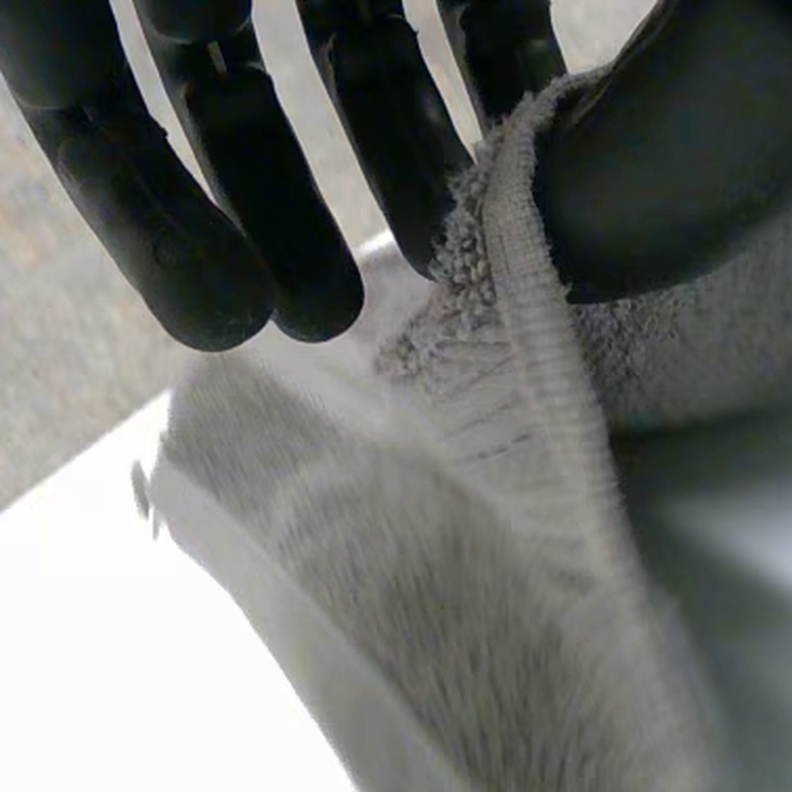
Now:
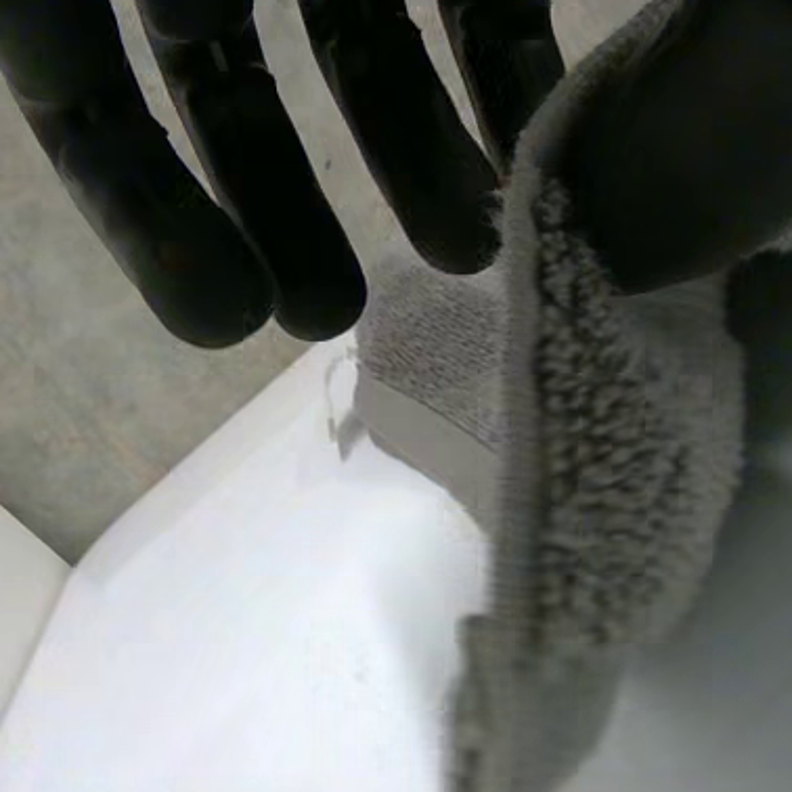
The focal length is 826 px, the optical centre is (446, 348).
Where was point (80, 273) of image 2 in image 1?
out of view
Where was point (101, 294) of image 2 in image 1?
out of view
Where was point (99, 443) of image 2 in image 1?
out of view
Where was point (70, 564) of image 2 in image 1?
out of view
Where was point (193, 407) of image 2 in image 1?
[16, 457]
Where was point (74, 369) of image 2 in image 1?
out of view
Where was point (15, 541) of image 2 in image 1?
out of view
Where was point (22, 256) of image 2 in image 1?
out of view
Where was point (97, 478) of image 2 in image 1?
out of view
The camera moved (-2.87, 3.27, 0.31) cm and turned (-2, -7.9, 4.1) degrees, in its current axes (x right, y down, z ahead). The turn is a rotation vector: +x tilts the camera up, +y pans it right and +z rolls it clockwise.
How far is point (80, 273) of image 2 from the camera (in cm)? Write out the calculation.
Same point in image 1: out of view, so can't triangulate
Depth ~ 60.3 cm
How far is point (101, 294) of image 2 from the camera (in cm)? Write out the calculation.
Same point in image 1: out of view, so can't triangulate
Depth ~ 60.9 cm
